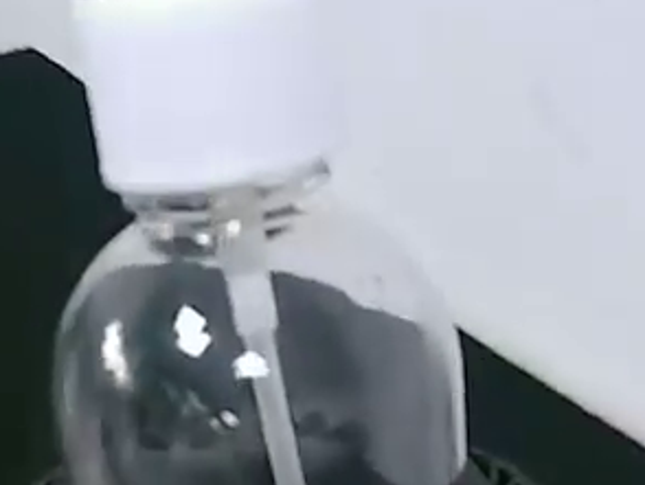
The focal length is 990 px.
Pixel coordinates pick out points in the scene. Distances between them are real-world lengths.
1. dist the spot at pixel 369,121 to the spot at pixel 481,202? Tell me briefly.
Best guess: 6.6 cm.
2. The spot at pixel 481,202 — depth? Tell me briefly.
About 45.2 cm.
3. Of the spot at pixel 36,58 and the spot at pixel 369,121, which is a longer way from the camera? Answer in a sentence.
The spot at pixel 36,58 is more distant.
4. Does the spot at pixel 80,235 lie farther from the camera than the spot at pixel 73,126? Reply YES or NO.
NO.
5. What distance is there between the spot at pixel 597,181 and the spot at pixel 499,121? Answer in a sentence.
That's roughly 5.0 cm.
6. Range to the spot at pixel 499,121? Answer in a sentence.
It's roughly 43.6 cm from the lens.
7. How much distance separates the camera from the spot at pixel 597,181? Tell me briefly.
Roughly 41.6 cm from the viewpoint.
